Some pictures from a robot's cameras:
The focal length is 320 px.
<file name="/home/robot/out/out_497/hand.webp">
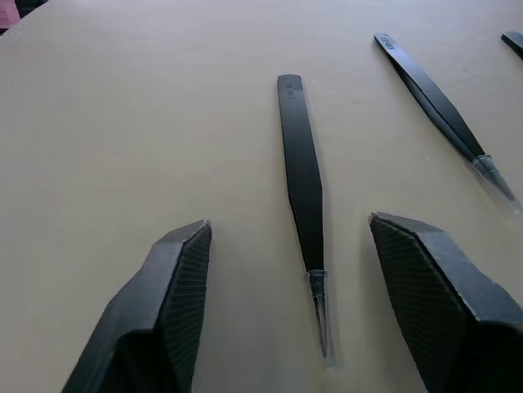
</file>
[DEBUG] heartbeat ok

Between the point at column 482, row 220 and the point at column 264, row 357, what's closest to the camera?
The point at column 264, row 357.

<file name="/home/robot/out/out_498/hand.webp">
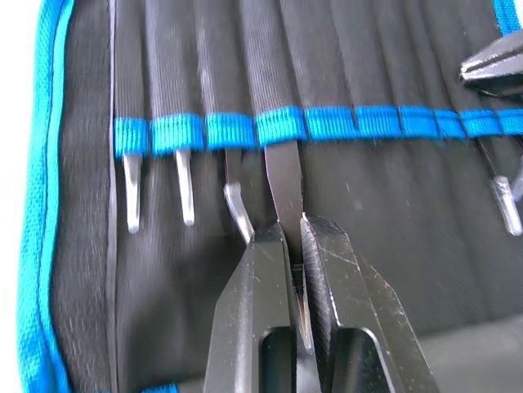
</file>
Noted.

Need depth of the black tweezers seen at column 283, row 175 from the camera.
Approximately 10.9 centimetres.

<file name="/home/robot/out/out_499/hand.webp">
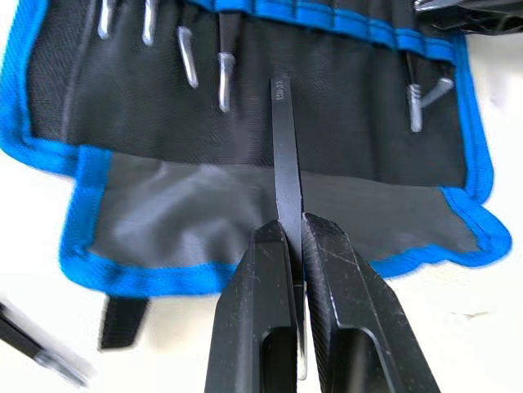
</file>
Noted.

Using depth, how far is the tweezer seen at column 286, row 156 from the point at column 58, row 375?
Approximately 10.6 centimetres.

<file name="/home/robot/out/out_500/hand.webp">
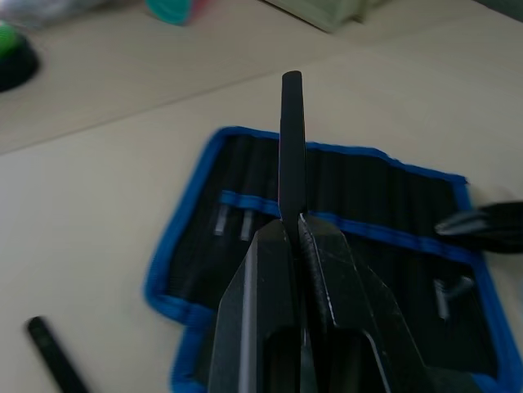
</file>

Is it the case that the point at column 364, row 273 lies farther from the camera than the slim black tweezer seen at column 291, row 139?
No.

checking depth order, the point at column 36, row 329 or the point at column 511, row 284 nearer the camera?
The point at column 36, row 329.

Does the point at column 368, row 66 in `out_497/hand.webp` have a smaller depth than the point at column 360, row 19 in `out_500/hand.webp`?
Yes.

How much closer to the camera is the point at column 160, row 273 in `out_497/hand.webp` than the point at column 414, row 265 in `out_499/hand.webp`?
6.4 centimetres.

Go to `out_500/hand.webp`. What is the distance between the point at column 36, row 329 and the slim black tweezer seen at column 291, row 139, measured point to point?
Approximately 15.9 centimetres.

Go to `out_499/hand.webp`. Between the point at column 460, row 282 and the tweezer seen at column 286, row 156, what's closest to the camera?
The tweezer seen at column 286, row 156.

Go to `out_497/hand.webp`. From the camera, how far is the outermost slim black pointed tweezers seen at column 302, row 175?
Approximately 11.6 centimetres.

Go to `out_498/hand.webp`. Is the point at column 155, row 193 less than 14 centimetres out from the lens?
Yes.

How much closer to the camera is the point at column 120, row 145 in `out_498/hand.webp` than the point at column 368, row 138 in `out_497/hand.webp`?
3.2 centimetres.

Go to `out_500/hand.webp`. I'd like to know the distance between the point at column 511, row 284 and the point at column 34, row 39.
Approximately 45.9 centimetres.

